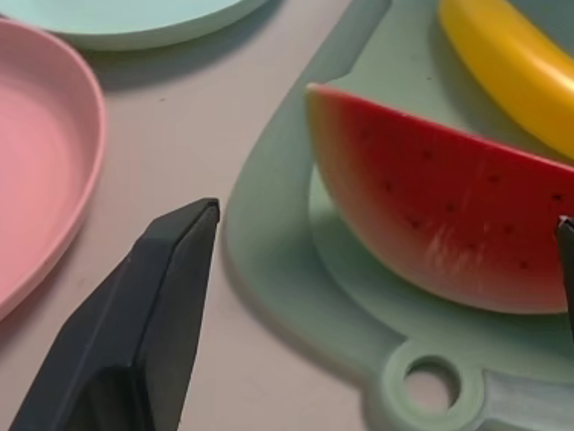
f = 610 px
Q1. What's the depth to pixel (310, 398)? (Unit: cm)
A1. I'd say 19.4 cm.

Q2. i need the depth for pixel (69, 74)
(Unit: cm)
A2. Roughly 26.7 cm.

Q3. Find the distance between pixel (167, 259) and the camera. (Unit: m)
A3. Around 0.100 m.

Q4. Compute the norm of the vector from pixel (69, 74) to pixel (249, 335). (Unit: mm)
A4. My estimate is 143 mm.

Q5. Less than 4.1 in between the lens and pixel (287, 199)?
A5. No.

